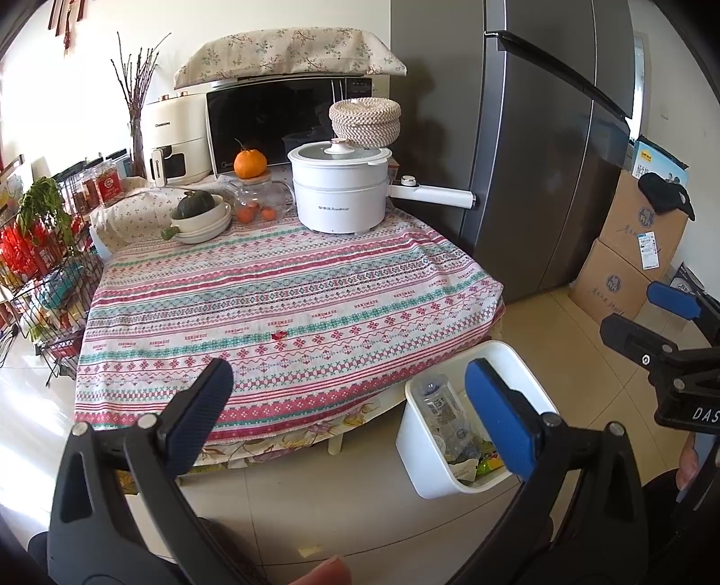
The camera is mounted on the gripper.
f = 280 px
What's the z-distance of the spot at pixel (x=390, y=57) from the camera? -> approximately 521 mm
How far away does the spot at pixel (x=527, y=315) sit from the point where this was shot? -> approximately 835 mm
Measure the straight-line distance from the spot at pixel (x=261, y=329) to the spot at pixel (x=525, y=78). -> approximately 720 mm
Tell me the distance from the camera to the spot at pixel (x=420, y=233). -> approximately 625 mm
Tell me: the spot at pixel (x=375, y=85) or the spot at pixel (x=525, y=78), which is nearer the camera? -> the spot at pixel (x=525, y=78)
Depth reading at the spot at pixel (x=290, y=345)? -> approximately 385 mm
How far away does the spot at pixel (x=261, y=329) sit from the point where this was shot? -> approximately 407 mm
